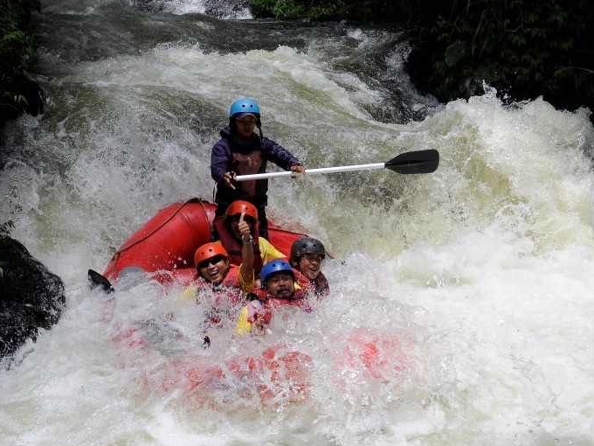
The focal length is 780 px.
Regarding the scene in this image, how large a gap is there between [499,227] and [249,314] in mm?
2500

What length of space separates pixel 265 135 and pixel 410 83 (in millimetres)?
2530

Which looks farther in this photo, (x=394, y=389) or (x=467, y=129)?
(x=467, y=129)

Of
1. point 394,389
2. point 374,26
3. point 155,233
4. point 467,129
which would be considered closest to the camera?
point 394,389

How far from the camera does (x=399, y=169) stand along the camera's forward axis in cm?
499

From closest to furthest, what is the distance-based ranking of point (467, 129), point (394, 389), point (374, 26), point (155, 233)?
point (394, 389)
point (155, 233)
point (467, 129)
point (374, 26)

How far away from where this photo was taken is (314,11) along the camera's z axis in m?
10.4

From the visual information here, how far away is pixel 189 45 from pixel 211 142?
2503mm

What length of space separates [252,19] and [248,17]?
2.11 ft

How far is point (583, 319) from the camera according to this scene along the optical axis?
4.61 metres

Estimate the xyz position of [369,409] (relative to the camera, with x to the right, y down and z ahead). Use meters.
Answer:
(0.35, 0.89, 3.74)

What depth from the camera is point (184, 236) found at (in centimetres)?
504

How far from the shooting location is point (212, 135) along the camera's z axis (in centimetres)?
613

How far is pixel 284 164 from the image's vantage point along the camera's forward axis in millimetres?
4970

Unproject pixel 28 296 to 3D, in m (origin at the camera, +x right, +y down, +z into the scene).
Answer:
(-1.53, 0.42, 4.54)

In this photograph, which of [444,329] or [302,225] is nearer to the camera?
[444,329]

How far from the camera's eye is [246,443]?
3560 mm

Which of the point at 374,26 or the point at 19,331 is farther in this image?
the point at 374,26

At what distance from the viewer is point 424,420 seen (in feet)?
12.1

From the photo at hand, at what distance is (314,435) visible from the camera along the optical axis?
3.62 meters

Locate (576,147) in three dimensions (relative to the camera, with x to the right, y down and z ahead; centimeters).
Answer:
(236, -64, 649)

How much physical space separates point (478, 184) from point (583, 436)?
2775 millimetres

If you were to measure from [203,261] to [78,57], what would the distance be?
3.91 meters
